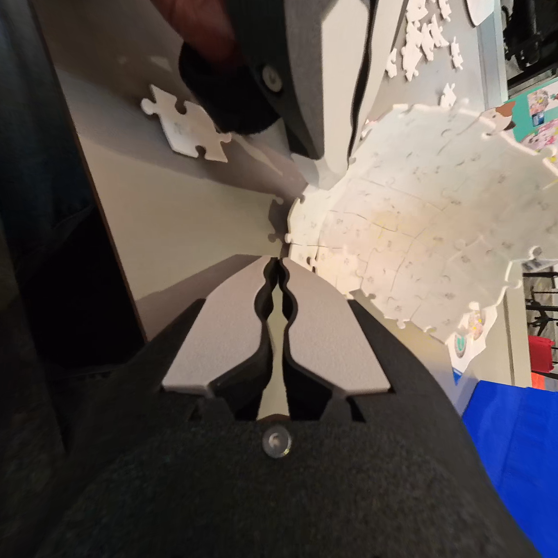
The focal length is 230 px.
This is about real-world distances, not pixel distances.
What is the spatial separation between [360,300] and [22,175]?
0.271 metres

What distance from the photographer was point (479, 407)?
322 mm

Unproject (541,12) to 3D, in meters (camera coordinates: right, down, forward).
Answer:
(1.695, -1.721, 1.513)

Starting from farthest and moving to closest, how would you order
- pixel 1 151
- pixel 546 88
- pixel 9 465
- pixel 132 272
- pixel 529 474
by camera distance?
pixel 546 88
pixel 529 474
pixel 1 151
pixel 9 465
pixel 132 272

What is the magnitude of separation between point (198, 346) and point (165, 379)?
0.042 ft

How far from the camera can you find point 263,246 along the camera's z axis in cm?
14.4

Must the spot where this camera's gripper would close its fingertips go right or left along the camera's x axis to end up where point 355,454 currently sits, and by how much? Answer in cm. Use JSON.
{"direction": "right", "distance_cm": 1.6}

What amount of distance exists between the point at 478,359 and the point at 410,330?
0.223 m

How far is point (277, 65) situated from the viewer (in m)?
0.056

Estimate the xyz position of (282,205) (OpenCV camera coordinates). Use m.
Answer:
(0.002, -0.048, 0.153)

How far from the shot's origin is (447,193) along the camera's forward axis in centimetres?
13.8

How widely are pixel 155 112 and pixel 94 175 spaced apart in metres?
0.041

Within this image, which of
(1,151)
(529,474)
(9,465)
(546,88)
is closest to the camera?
(9,465)

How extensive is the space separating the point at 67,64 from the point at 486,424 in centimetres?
48.6

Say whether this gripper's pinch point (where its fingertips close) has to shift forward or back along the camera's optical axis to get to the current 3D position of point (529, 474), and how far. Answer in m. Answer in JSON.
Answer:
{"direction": "forward", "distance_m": 0.092}

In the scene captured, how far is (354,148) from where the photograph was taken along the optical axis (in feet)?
0.410

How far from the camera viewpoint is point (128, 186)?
0.340ft

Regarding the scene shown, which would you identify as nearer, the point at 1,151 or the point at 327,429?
the point at 327,429

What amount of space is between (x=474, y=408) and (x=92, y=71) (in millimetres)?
493

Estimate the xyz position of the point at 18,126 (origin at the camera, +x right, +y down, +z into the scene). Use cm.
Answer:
(-18.0, -10.5, 16.2)

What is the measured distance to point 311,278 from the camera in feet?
0.352

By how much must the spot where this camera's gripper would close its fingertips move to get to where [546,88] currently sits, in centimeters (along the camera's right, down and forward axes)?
(37.4, -25.6, 18.4)

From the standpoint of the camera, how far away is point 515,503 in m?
0.220

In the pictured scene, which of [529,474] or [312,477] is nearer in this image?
[312,477]

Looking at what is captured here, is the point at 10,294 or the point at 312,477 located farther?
the point at 10,294

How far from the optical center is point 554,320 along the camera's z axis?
3.672 meters

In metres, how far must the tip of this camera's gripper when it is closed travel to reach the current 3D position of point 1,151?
0.200
